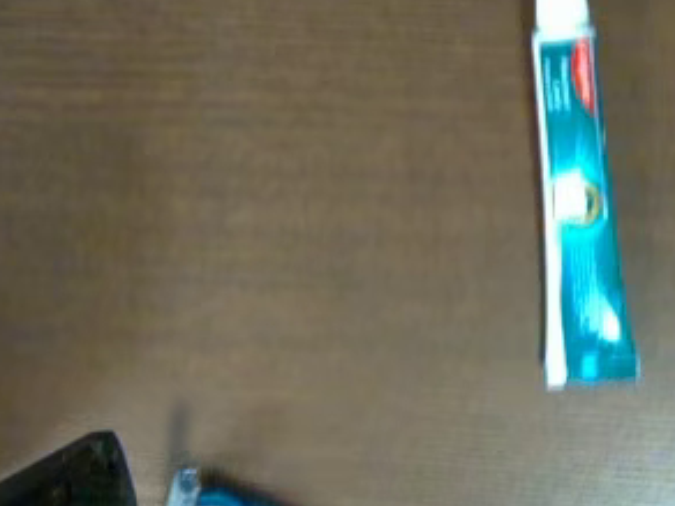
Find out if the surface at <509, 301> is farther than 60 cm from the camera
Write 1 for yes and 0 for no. 0
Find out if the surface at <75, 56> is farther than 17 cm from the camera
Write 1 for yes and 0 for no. 1
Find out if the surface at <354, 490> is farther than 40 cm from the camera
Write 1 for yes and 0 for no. 0
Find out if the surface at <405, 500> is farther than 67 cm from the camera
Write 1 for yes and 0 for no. 0
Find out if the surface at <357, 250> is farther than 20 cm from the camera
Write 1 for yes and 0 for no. 1
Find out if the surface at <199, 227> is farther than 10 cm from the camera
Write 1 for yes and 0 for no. 1
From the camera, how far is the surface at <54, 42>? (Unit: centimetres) 29.9 cm
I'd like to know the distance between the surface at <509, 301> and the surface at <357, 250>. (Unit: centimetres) 6.0 cm
